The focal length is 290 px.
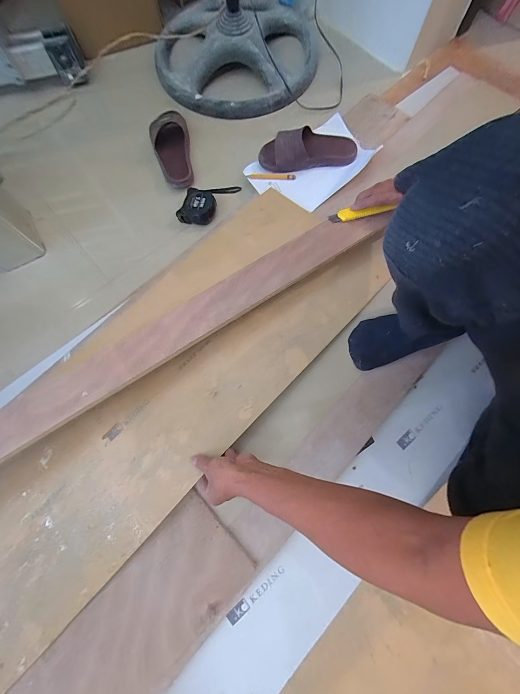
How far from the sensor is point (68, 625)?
1.485ft

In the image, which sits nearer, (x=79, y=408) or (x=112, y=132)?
(x=79, y=408)

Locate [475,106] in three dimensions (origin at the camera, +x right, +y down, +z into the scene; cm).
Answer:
(55.8, -62.3, 74.2)

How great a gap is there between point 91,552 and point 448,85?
1323mm

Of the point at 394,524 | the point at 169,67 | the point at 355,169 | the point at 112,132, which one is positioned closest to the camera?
the point at 394,524

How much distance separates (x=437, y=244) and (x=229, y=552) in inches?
21.01

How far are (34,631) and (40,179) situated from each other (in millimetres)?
1256

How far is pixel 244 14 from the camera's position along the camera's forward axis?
0.777 metres

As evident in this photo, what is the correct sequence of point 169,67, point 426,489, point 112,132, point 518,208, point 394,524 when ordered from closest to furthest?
1. point 518,208
2. point 394,524
3. point 426,489
4. point 169,67
5. point 112,132

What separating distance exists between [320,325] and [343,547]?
15.28 inches

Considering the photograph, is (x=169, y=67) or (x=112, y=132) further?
(x=112, y=132)

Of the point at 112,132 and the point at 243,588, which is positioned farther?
the point at 112,132

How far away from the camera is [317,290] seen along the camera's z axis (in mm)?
607

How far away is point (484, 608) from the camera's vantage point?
18.5 centimetres

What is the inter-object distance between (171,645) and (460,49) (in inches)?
60.28

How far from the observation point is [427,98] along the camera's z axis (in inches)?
29.44

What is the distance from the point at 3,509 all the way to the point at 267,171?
0.882 meters

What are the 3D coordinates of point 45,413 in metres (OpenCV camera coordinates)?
(-0.343, 0.106, 0.458)

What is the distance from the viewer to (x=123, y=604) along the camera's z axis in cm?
46.3

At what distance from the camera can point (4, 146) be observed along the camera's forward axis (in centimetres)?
83.3

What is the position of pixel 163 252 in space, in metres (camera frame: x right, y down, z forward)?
(-0.237, -0.232, 0.705)

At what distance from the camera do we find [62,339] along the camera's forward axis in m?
0.672

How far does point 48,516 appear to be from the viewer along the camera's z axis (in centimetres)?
50.3
